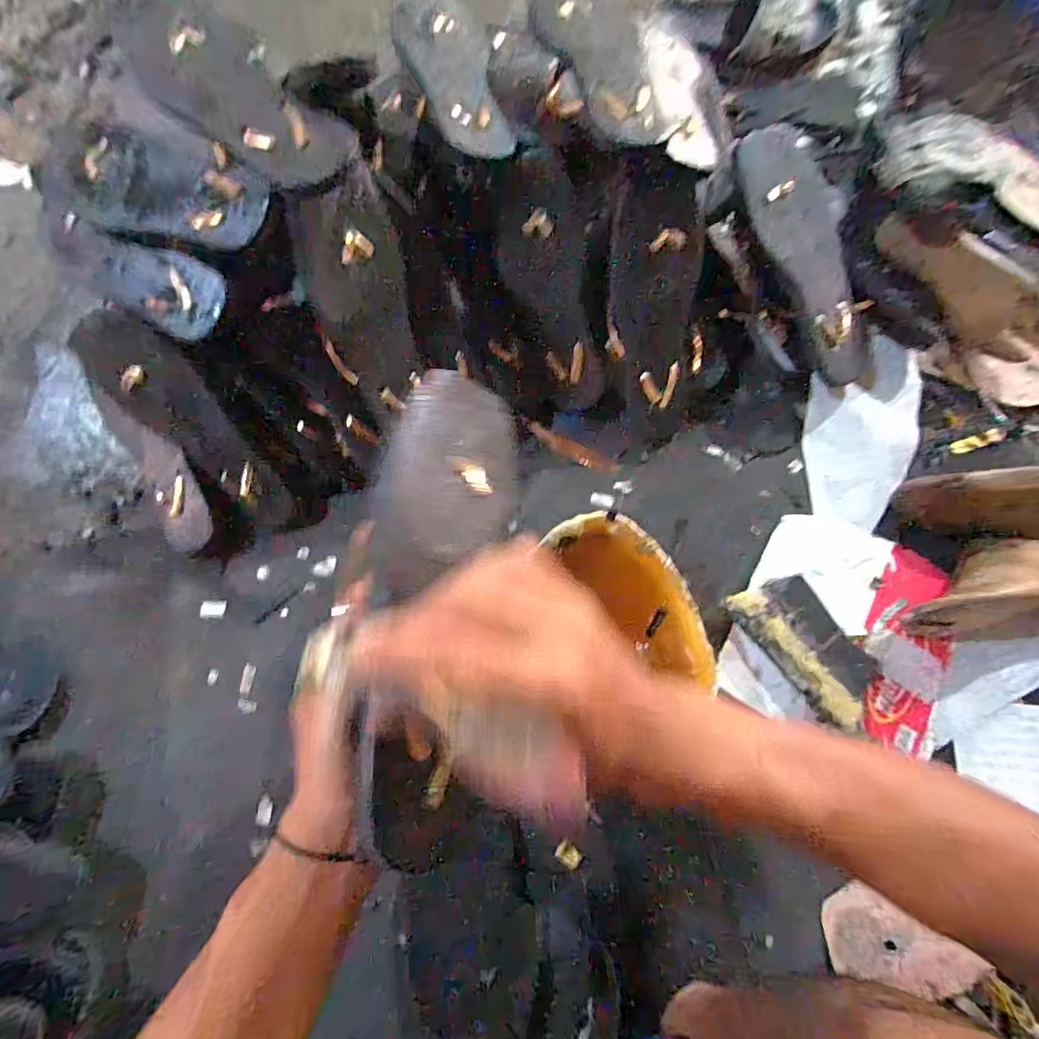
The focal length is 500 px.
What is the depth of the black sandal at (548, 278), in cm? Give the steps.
Edge pixels: (530, 148), (565, 411)
Physical size across the view ≈ 26.8 cm
Apparent size = √((565 − 530)² + (411 − 148)²) = 265 px
Distance = focal length × physical size ÷ apparent size = 500 × 26.8 ÷ 265 = 50.6 cm
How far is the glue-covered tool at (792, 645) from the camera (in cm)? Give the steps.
Edge pixels: (739, 592), (864, 732)
Physical size across the view ≈ 18.1 cm
Apparent size = √((864 − 739)² + (732 − 592)²) = 188 px
Distance = focal length × physical size ÷ apparent size = 500 × 18.1 ÷ 188 = 48.1 cm
